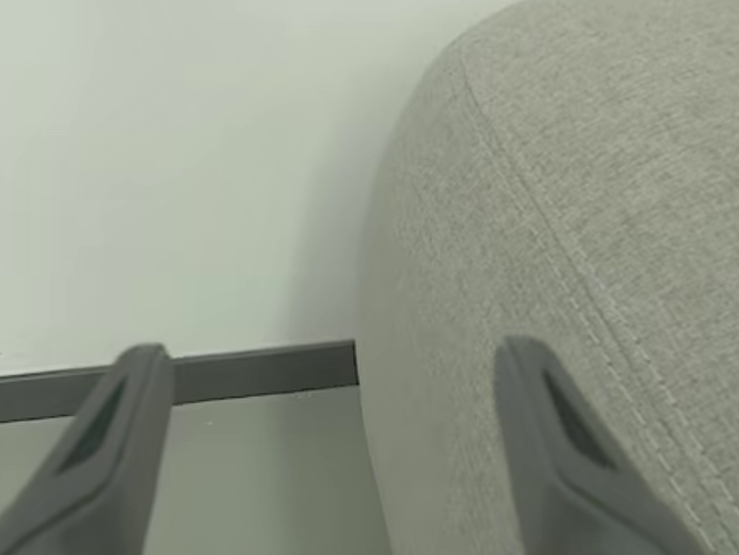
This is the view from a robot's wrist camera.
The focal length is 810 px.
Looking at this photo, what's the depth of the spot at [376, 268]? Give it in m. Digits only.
0.352

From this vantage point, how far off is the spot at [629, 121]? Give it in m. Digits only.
0.248

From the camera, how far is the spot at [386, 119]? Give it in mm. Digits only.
471

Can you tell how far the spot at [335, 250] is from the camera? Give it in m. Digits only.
0.528

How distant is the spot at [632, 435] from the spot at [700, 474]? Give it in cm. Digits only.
1.9

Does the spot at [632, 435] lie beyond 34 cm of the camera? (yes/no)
No

